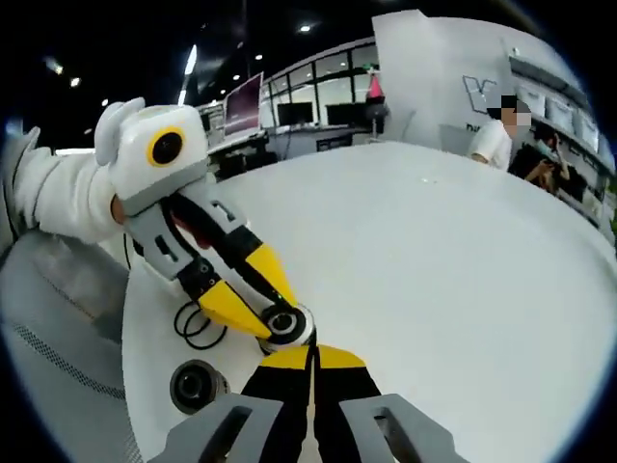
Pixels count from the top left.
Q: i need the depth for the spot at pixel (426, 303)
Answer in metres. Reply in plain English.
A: The depth of the spot at pixel (426, 303) is 0.143 meters.
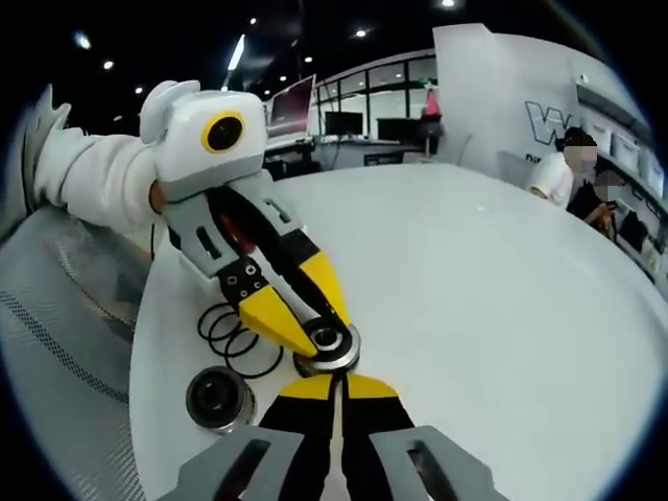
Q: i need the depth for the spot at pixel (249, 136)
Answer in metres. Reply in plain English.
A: The depth of the spot at pixel (249, 136) is 0.108 meters.
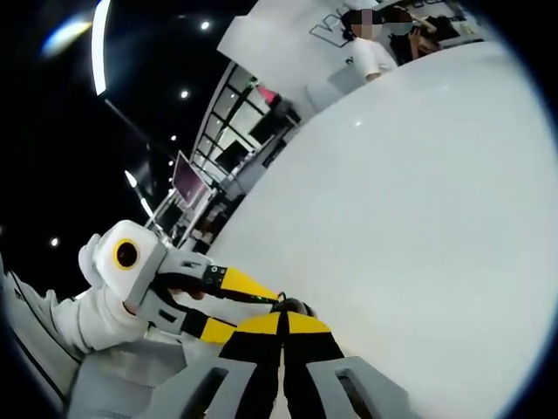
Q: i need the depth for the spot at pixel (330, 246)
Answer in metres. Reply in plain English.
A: The depth of the spot at pixel (330, 246) is 0.178 meters.
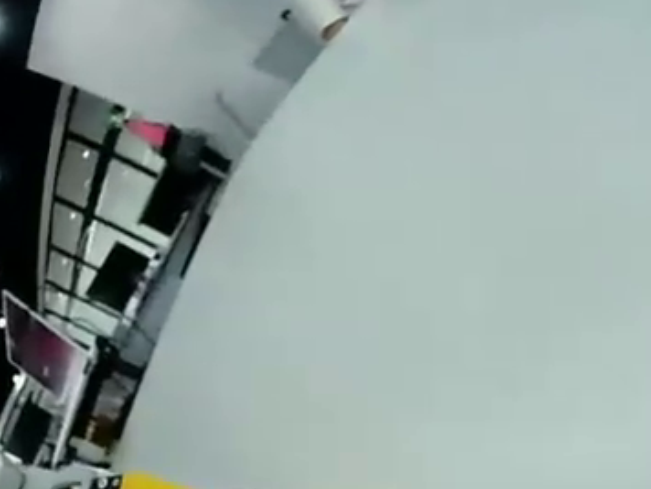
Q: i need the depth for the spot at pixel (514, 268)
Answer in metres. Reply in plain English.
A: The depth of the spot at pixel (514, 268) is 0.106 meters.
